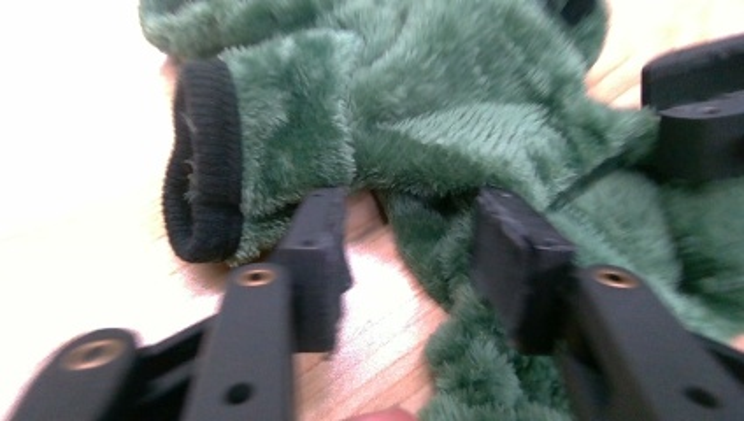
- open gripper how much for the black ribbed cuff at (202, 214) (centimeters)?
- It's about 1.7 cm across.
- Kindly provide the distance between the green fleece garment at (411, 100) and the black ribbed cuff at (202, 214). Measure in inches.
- My estimate is 2.5 in.
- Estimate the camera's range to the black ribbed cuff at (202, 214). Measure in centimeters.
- I'd say 9.4 cm.
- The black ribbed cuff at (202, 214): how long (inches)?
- 1.9 in.
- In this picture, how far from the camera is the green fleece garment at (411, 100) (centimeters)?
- It's about 10.9 cm away.
